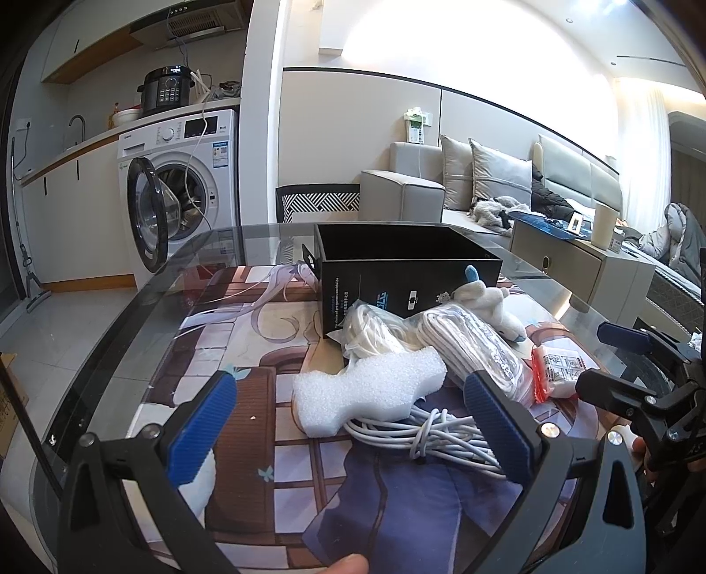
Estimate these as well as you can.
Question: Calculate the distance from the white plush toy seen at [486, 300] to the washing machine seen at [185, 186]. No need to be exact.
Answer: That's roughly 121 cm.

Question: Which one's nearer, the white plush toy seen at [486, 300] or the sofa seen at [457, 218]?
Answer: The white plush toy, it seems.

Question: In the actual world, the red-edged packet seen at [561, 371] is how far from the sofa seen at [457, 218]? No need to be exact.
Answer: The distance is about 121 cm.

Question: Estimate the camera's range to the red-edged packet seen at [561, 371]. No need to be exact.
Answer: It's 17 cm away.

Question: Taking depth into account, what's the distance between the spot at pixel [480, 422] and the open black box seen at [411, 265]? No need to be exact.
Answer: Around 15 cm, point to point.

